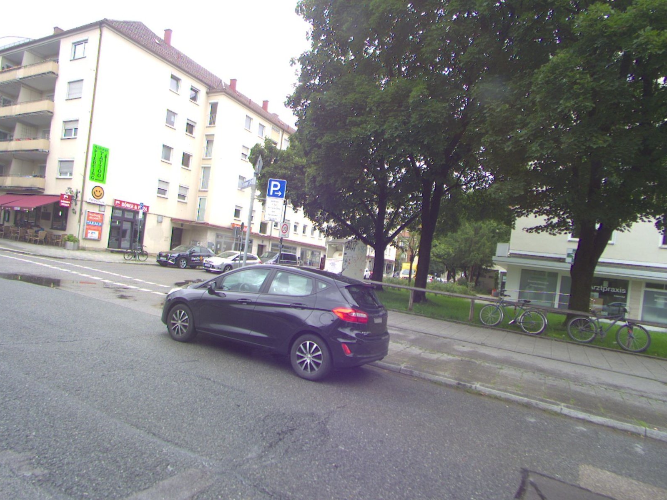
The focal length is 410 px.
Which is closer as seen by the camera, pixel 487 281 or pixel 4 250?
pixel 4 250

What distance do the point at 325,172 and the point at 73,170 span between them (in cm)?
2320

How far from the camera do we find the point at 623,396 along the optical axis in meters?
6.77

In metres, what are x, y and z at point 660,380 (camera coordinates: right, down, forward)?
(6.16, 2.38, 8.07)

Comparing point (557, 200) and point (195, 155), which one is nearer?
point (557, 200)

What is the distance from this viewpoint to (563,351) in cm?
980

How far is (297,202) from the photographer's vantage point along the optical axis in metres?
20.7

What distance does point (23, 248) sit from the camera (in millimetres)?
23062

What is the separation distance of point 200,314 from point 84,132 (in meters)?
27.2

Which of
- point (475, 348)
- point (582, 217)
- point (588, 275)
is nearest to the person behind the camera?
point (475, 348)

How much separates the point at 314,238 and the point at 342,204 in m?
32.6

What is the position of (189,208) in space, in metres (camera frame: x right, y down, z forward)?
(-12.55, -3.46, 35.11)

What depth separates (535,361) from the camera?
27.8 feet

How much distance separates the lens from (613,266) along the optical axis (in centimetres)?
2374

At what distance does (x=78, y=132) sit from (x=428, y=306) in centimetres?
2643

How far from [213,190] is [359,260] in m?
22.6

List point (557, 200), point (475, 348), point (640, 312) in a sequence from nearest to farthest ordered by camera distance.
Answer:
point (475, 348) → point (557, 200) → point (640, 312)

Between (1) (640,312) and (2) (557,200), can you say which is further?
(1) (640,312)

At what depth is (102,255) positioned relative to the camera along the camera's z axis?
84.3ft

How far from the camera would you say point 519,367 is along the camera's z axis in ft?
26.1

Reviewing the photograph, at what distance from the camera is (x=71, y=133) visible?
28983 millimetres

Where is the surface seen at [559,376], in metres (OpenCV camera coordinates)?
(4.06, 2.20, 7.60)

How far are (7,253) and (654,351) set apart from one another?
25544 mm
